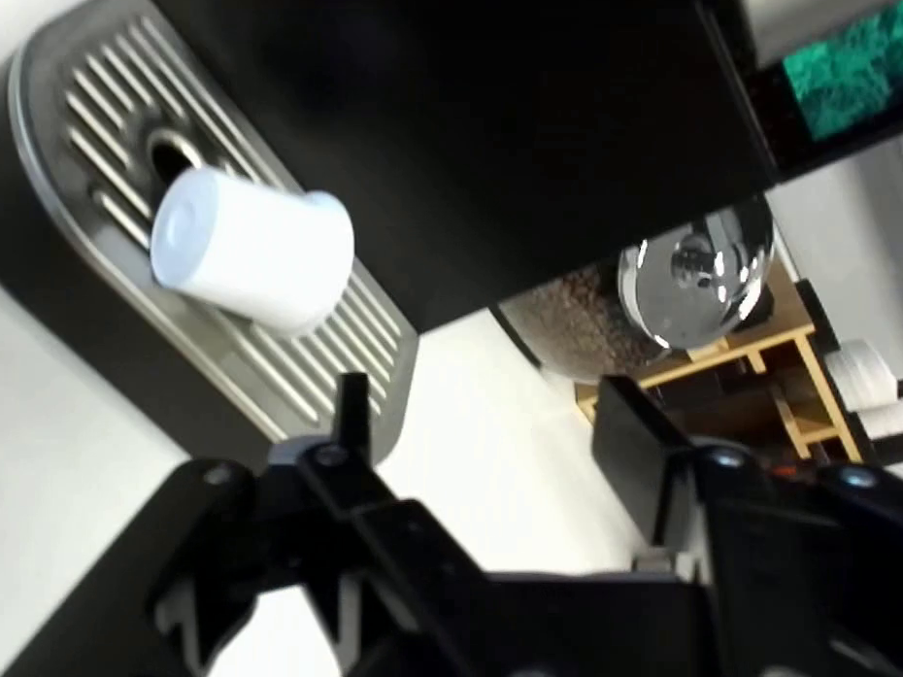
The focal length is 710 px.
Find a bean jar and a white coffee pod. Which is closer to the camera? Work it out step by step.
Bean jar: pixel (568, 322), depth: about 55.6 cm
White coffee pod: pixel (253, 255), depth: about 21.5 cm
Depths: 21.5 < 55.6
Closer: white coffee pod
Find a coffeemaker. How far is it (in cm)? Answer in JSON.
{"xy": [97, 85], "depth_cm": 22.6}
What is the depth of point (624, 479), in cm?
15.2
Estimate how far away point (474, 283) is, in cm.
33.2
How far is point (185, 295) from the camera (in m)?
0.225
